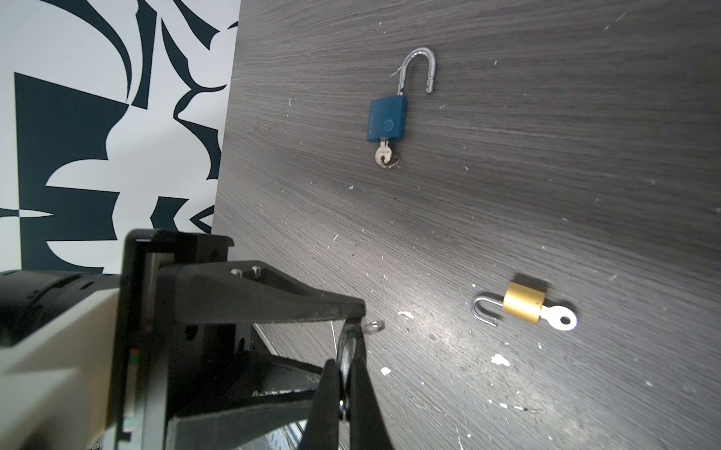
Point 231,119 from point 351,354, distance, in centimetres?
~55 centimetres
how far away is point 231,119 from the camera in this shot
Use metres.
~0.52 metres
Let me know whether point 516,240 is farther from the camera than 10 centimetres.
yes
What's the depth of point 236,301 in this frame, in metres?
~0.10 metres
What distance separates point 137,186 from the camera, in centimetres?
~54 centimetres
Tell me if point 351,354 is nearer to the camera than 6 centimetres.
no
